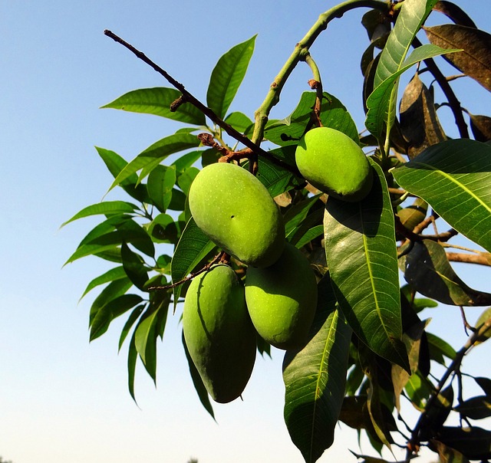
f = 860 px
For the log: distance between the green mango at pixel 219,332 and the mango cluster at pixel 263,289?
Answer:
Just about 4.6 cm.
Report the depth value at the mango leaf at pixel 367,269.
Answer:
Depth: 67.0 cm.
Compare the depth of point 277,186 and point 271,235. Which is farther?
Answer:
Point 277,186.
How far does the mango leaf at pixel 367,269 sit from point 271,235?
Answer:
Estimated: 11.2 cm.
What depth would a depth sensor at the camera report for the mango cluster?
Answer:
61.7 cm.
